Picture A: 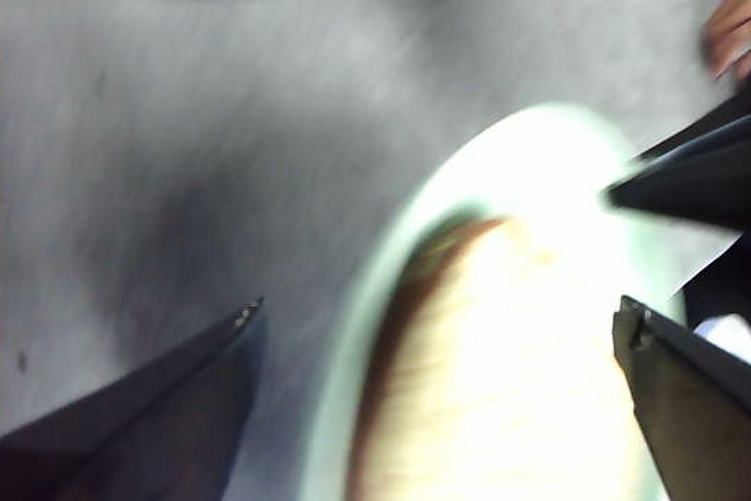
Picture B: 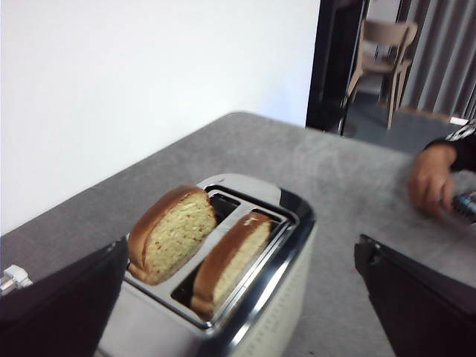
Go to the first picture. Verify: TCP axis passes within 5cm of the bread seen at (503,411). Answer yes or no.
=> yes
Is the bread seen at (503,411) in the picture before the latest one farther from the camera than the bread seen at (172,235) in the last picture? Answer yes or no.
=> no
